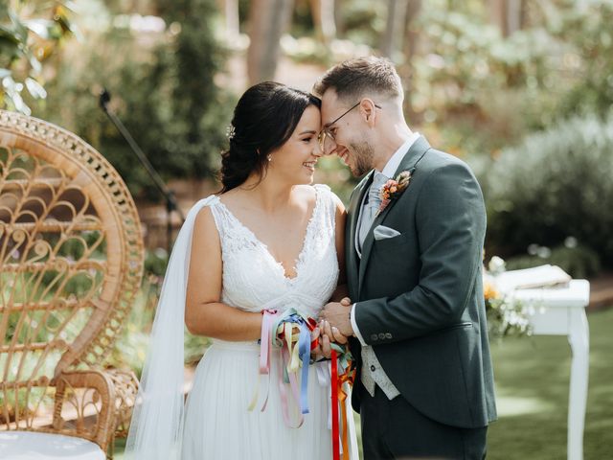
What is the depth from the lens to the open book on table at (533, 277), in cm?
415.6
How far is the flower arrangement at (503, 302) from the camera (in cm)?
407.4
